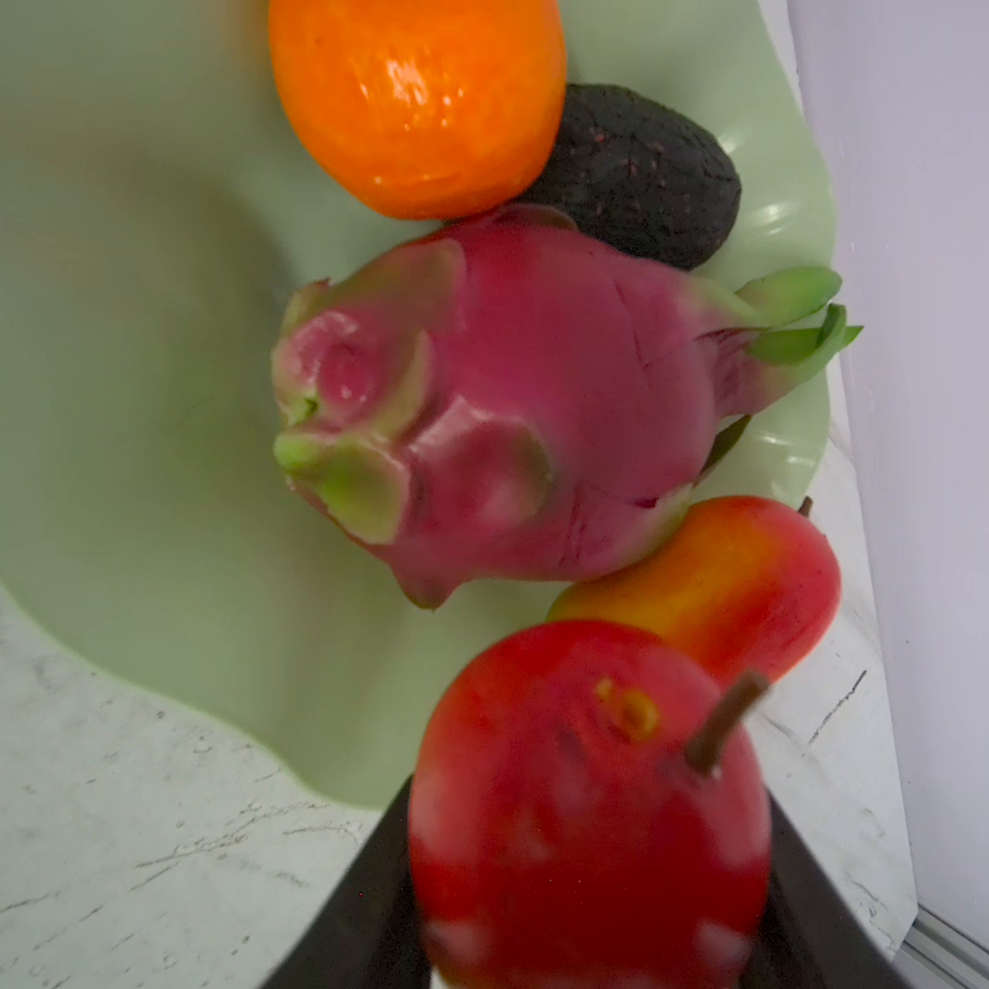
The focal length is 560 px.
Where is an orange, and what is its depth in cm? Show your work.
Pixel: (421, 91)
Opposite edges: (284, 109), (561, 109)
Apparent span = 561 - 284 = 277 px
True span ≈ 5.3 cm
Depth = focal length * true span / apparent span = 560 * 5.3 / 277 = 10.7 cm
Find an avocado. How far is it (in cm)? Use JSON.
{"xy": [641, 176], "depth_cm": 14.7}
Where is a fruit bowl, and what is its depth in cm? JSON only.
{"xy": [102, 547], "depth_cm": 9.8}
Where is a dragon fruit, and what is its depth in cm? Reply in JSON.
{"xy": [514, 379], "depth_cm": 10.1}
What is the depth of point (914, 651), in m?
0.409
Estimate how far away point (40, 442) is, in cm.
8.7
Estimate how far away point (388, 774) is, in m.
0.130
